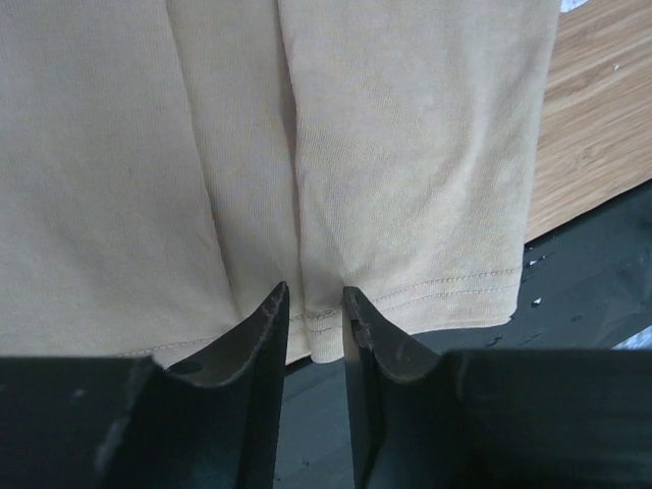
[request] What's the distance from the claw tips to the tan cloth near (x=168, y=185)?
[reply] Measured from the fingertips, the tan cloth near (x=168, y=185) is 2.5 inches away.
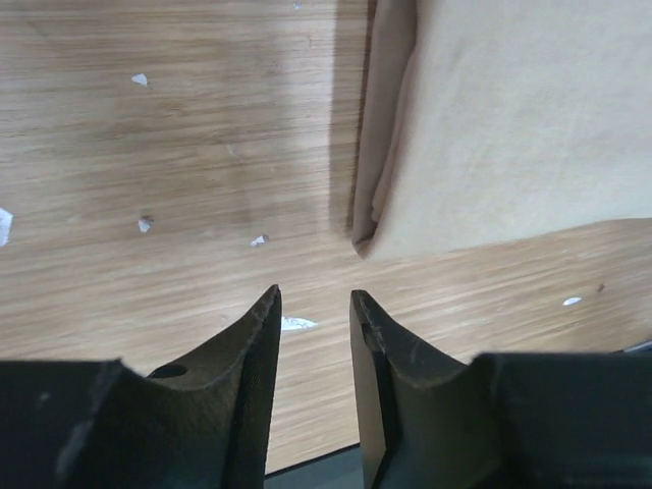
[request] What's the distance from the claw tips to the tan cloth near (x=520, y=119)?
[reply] Measured from the fingertips, the tan cloth near (x=520, y=119) is 4.2 inches away.
